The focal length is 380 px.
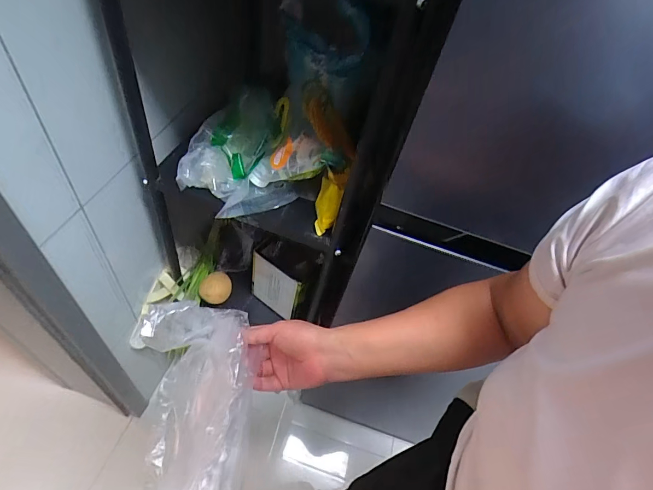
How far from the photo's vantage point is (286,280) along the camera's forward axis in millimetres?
862

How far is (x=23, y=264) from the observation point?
1.764ft

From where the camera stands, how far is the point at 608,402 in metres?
0.198

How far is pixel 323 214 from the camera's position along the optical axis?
0.698 metres

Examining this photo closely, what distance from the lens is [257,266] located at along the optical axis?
0.891 m

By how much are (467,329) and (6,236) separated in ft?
1.915

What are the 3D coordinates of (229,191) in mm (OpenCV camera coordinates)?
(-168, -93, 655)

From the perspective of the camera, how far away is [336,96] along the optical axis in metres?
0.650

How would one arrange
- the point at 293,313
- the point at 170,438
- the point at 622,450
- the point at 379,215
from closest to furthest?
1. the point at 622,450
2. the point at 170,438
3. the point at 379,215
4. the point at 293,313

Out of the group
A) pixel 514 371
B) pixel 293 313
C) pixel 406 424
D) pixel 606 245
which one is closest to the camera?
pixel 606 245

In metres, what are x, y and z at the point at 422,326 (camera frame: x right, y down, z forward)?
(0.106, 0.090, 0.416)

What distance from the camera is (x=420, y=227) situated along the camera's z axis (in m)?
0.532

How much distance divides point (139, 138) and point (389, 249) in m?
0.477

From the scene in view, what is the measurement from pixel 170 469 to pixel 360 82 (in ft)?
1.942

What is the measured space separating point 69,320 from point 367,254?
21.12 inches

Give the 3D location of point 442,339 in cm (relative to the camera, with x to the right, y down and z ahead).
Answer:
(12.7, 10.4, 41.2)

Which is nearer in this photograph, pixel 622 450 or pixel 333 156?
pixel 622 450

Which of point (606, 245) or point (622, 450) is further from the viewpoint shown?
point (606, 245)

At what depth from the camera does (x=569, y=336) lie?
25.2 cm

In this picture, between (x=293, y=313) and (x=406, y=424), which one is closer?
(x=293, y=313)

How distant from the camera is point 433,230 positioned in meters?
0.530

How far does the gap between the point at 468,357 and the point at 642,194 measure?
0.794ft
